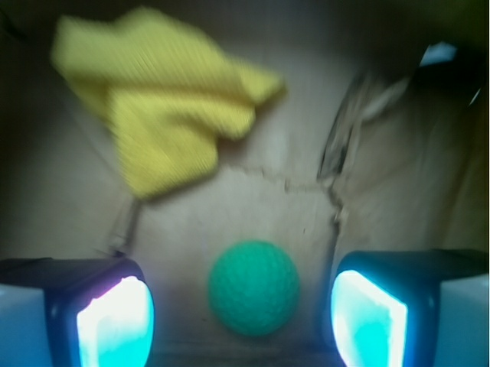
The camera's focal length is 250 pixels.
Q1. Let's figure out how wide the ball is. I need it in cm. Roughly is fine.
A1. 4 centimetres

Q2. how far is it the cloth located at (164, 107) to the ball located at (254, 287)
(a) 8 centimetres
(b) 4 centimetres
A2. a

